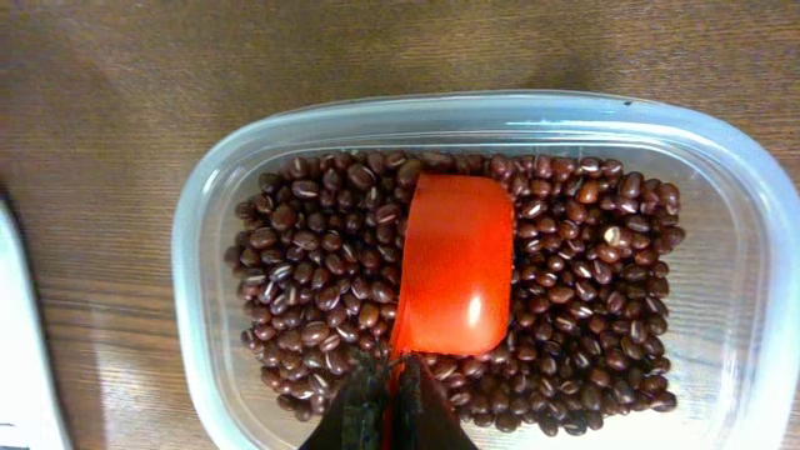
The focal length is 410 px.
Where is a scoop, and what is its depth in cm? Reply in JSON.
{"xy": [451, 323], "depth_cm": 10.6}
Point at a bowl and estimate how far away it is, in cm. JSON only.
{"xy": [731, 339], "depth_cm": 16.5}
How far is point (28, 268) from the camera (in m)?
0.21
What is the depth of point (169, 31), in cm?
18.3
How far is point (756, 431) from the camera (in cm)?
10.0
